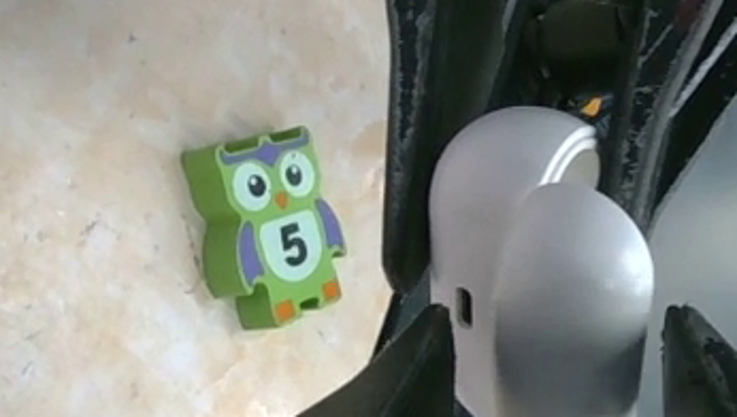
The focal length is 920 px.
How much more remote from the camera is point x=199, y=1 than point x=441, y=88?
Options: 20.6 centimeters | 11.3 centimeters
20.6 centimeters
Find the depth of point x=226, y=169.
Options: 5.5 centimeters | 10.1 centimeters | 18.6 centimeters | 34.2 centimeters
34.2 centimeters
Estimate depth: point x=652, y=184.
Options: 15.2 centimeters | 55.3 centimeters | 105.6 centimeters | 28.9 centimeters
15.2 centimeters
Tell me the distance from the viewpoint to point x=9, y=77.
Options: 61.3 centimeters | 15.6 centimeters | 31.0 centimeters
31.0 centimeters
